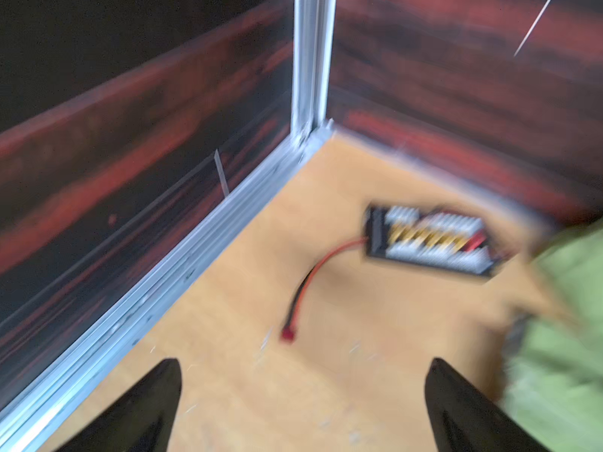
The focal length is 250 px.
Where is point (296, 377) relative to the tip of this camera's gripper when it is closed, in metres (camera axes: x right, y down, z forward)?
(-0.003, 0.075, 0.133)

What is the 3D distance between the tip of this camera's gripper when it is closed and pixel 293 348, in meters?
0.157

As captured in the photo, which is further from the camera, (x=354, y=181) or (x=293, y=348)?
(x=354, y=181)

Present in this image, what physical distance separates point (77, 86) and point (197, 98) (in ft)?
0.350

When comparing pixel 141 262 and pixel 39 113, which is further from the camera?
pixel 141 262

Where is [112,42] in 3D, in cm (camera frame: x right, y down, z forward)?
(-13.9, -12.6, 18.9)

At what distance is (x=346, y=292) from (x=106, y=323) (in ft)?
0.887

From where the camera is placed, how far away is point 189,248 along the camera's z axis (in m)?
0.333

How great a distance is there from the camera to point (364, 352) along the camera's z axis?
23.9cm

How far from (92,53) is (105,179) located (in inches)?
3.64

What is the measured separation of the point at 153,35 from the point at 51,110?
0.307ft

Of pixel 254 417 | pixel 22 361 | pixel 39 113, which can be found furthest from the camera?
pixel 22 361

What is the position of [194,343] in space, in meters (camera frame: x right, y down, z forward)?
(-0.101, 0.105, 0.239)

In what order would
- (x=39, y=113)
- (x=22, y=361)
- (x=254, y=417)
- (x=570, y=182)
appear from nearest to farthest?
(x=39, y=113), (x=254, y=417), (x=22, y=361), (x=570, y=182)

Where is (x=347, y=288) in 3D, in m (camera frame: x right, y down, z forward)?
(0.050, 0.063, 0.273)

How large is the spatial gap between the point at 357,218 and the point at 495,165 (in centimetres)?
19.8

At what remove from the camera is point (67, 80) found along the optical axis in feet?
0.580

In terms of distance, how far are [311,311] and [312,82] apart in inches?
13.00

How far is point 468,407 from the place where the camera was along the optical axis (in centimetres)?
7.4

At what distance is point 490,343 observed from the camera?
247 mm

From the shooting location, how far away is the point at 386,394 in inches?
8.72

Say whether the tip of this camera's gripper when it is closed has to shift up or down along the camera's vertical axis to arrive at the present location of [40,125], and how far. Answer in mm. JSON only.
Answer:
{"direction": "up", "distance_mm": 117}

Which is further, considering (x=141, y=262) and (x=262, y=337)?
(x=141, y=262)

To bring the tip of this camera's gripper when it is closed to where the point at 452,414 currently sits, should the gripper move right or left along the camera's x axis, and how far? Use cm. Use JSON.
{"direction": "right", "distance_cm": 5.0}

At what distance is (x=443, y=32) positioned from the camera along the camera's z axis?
0.284 m

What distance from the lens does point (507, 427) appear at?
0.065m

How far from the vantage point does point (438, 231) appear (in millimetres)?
289
